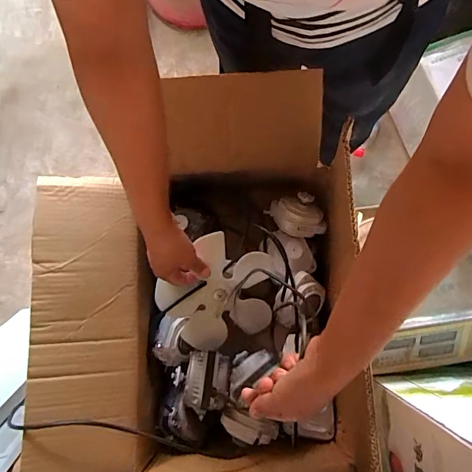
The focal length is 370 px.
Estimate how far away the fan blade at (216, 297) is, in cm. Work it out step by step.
Edges: (213, 232), (213, 350)
Actual span ≈ 18.6 cm
Span in the image = 350 - 232 = 118 px
Depth = focal length * actual span / span in the image = 370 * 18.6 / 118 = 58.3 cm
